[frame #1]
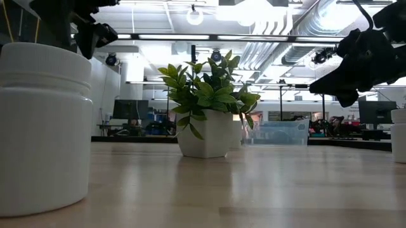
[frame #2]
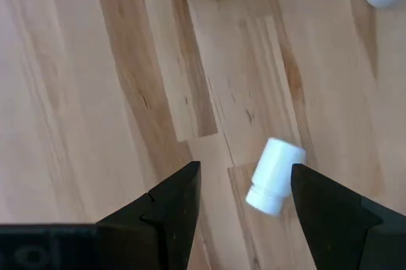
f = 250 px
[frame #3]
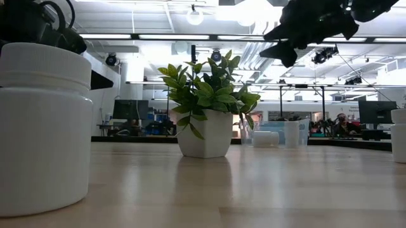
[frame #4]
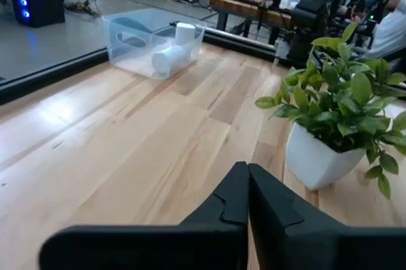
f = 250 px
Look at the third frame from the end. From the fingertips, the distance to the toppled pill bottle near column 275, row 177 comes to 14.5 cm.
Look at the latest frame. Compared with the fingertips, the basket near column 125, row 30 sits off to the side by 19.3 cm left.
